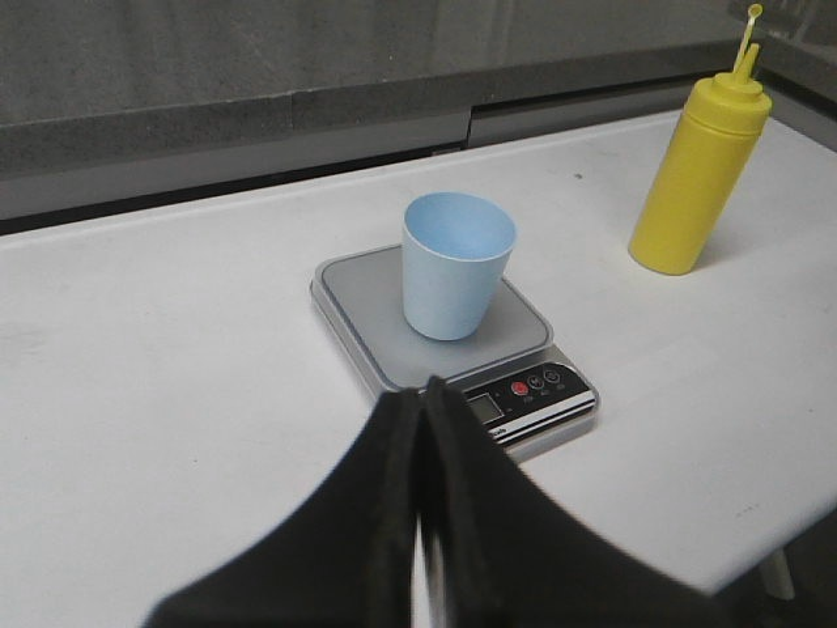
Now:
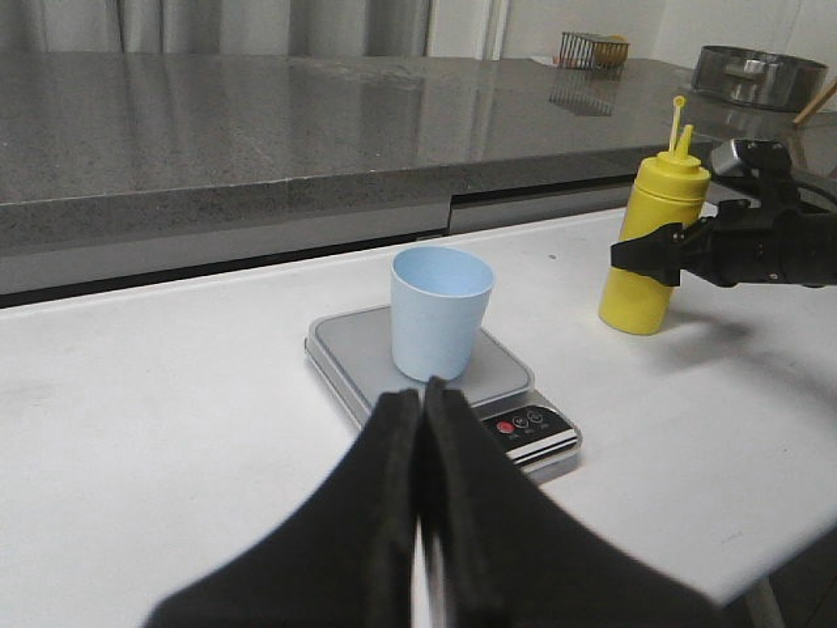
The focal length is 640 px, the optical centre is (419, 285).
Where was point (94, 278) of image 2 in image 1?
[86, 202]
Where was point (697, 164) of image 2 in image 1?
[759, 90]
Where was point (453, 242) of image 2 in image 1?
[472, 159]
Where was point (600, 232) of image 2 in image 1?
[635, 145]
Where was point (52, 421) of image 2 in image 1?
[48, 373]
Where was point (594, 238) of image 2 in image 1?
[627, 154]
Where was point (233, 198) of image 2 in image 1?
[230, 115]
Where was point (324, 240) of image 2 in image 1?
[333, 156]
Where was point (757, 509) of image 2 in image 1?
[777, 479]
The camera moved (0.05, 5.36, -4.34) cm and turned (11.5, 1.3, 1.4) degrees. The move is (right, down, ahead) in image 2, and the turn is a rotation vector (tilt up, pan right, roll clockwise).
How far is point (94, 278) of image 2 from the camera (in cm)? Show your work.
In image 1: (86, 202)
Lens distortion: small
Without the rotation = (86, 202) rotated by (-11.5, -1.3, -1.4) degrees = (68, 339)
Disparity in y = 339 - 278 = 61 px
Pixels from centre = 339 - 285 = 54 px
Depth = (focal length * move down - pixels from centre * move ahead) / disparity = (640 * 5.36 - 54 * (-4.34)) / 61 = (3430.4 - (-234.36)) / 61 = 3664.76 / 61 = 60.1 cm
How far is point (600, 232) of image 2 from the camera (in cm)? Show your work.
In image 1: (635, 145)
Lens distortion: small
Without the rotation = (635, 145) rotated by (-11.5, -1.3, -1.4) degrees = (612, 271)
Disparity in y = 271 - 232 = 39 px
Pixels from centre = 271 - 285 = -14 px
Depth = (focal length * move down - pixels from centre * move ahead) / disparity = (640 * 5.36 - (-14) * (-4.34)) / 39 = (3430.4 - 60.76) / 39 = 3369.64 / 39 = 86.4 cm
